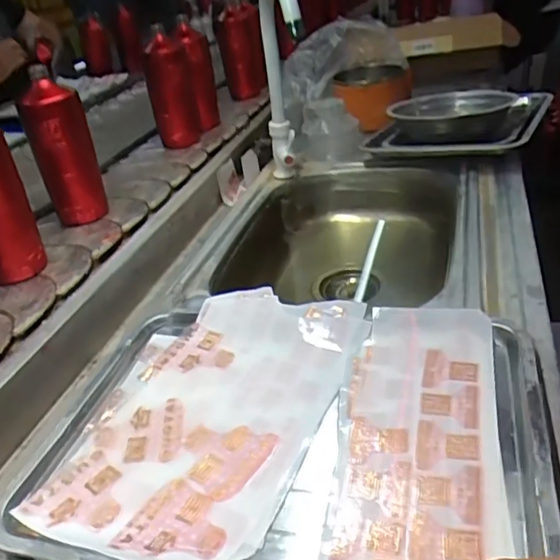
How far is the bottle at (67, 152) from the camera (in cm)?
79.7
